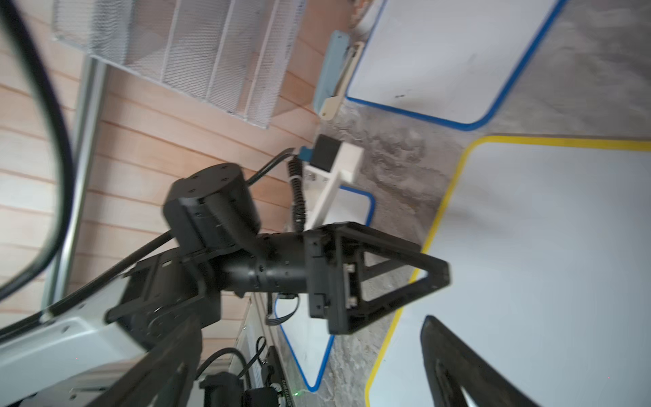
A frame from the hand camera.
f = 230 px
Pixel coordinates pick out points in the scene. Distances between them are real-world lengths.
[request] I want to know how far point (116, 102) is from point (565, 147).
[reply] Approximately 63.0 cm.
[request] is point (116, 102) more distant from the lens than point (144, 309)
[reply] Yes.
[request] I'd like the distance from the camera to point (576, 103).
[reply] I'd say 16.8 cm.
